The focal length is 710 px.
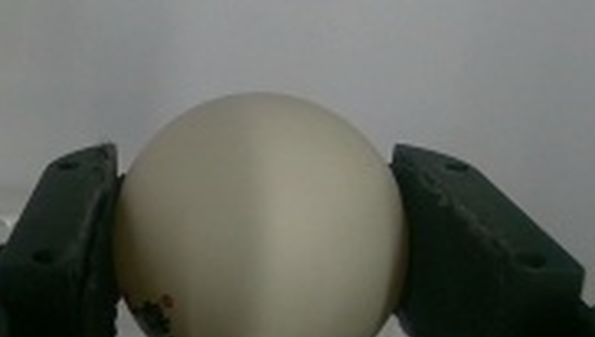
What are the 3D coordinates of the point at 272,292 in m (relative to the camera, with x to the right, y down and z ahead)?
(-0.003, 0.013, 0.074)

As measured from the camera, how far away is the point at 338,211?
7.8 centimetres

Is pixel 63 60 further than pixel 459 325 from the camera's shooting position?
Yes

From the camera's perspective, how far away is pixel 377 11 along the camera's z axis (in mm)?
304

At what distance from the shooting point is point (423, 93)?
1.012 ft

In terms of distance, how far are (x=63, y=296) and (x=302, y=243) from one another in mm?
25

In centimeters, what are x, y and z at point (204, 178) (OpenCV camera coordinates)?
(-1.0, 0.1, 7.8)

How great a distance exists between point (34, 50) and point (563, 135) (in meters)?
0.231

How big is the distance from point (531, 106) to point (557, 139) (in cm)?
1.7

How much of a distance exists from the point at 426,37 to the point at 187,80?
10.2 centimetres

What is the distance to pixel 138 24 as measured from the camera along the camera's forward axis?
1.006 feet

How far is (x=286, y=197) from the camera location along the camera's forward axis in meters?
0.076

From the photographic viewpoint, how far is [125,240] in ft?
0.265

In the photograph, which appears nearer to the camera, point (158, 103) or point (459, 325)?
point (459, 325)

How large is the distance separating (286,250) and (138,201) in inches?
0.74

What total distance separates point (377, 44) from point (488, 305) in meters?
0.246

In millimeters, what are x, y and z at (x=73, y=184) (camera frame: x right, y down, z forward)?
(-27, 2, 82)

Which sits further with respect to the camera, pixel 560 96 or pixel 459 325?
pixel 560 96

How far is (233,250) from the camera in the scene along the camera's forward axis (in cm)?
7.5

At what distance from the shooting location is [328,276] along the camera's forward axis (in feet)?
0.250

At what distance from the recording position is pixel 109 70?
1.016ft
